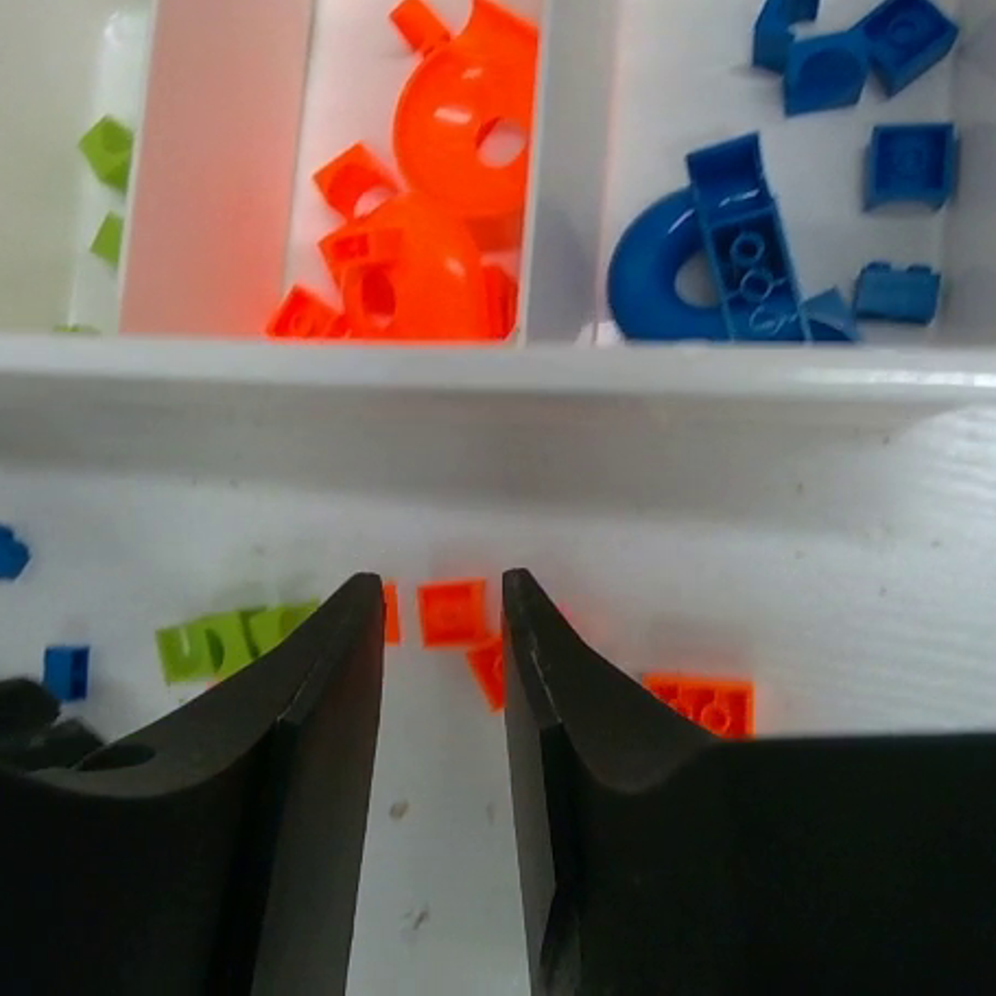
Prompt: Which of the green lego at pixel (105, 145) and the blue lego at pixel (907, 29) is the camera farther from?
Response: green lego

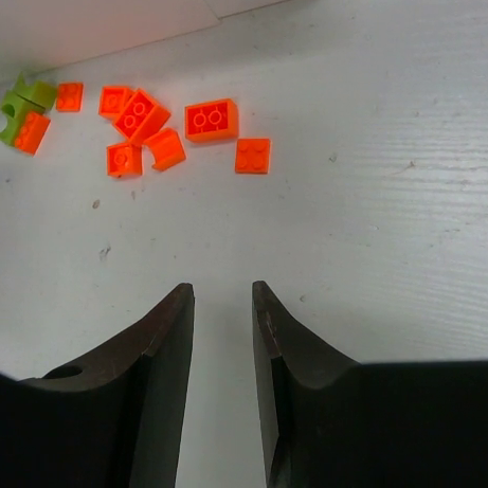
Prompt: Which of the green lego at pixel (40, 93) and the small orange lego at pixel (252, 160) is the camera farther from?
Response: green lego

